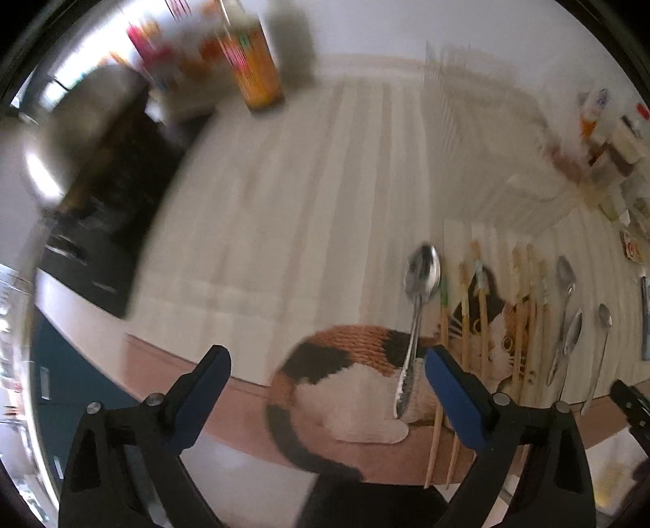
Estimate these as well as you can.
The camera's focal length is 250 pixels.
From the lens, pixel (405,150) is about 271 mm away.
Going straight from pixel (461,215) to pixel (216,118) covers 419 mm.
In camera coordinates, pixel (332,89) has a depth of 330 mm.
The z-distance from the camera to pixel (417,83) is 310 mm.
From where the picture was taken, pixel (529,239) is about 217 mm away.
